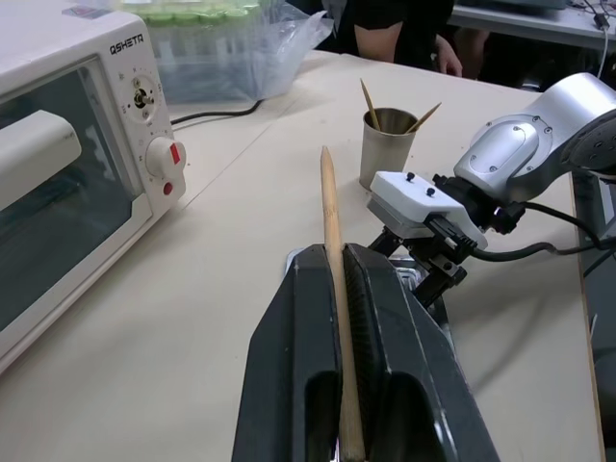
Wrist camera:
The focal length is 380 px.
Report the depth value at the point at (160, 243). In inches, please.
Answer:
approximately 14.8in
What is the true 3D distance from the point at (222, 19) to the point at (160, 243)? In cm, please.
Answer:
approximately 32.9cm
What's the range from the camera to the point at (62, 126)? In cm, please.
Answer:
approximately 21.2cm
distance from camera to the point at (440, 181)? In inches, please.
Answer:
approximately 11.7in
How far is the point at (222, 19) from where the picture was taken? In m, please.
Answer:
approximately 0.508m
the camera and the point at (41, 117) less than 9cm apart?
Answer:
no
